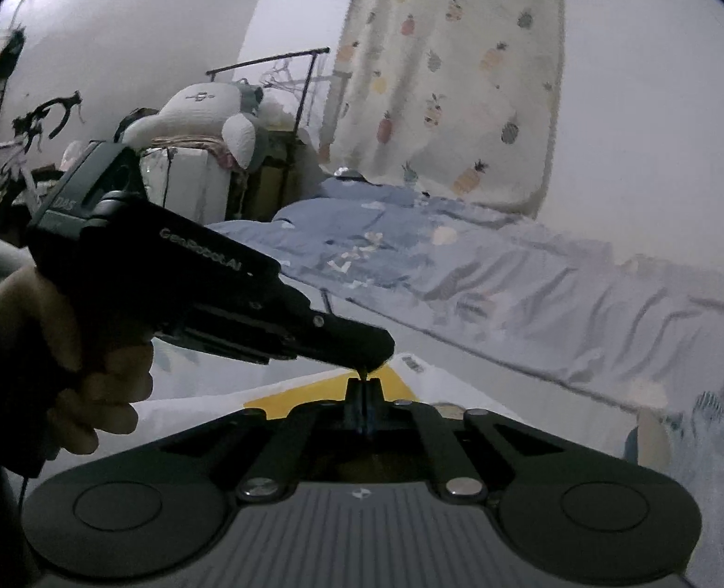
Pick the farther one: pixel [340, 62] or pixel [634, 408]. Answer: pixel [340, 62]
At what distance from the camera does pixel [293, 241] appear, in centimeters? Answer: 108
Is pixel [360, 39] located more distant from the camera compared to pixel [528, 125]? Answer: Yes.
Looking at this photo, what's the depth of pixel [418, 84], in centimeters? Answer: 138
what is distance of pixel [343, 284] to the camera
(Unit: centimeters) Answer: 83
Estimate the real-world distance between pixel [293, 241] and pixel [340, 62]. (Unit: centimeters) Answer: 119
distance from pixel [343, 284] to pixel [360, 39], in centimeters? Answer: 149
